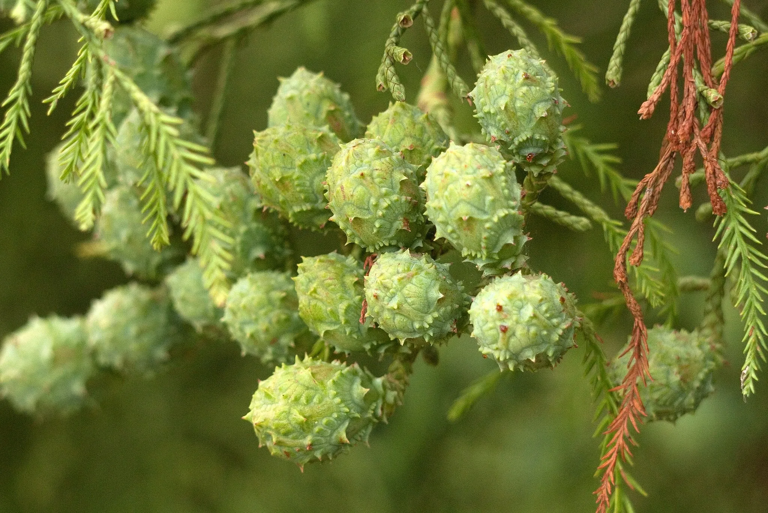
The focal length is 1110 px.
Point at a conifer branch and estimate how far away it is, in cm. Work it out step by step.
Pixel: (96, 157)
Edges: (84, 230), (111, 68)
Size in the image = √((111 − 84)² + (230 − 68)²) = 164 px
True size ≈ 2.6 cm
Distance = focal length × true size ÷ size in the image = 1110 × 2.6 ÷ 164 = 17.6 cm
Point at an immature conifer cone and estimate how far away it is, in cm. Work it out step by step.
Pixel: (315, 408)
Edges: (246, 419), (384, 393)
Size in the image = √((384 − 246)² + (419 − 393)²) = 140 px
True size ≈ 2.3 cm
Distance = focal length × true size ÷ size in the image = 1110 × 2.3 ÷ 140 = 18.2 cm
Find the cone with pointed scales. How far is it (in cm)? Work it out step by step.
Pixel: (476, 206)
Edges: (450, 146), (505, 270)
Size in the image = √((505 − 450)² + (270 − 146)²) = 136 px
True size ≈ 2.0 cm
Distance = focal length × true size ÷ size in the image = 1110 × 2.0 ÷ 136 = 16.3 cm
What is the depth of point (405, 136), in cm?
18.4
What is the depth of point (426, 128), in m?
0.185
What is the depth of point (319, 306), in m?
0.182
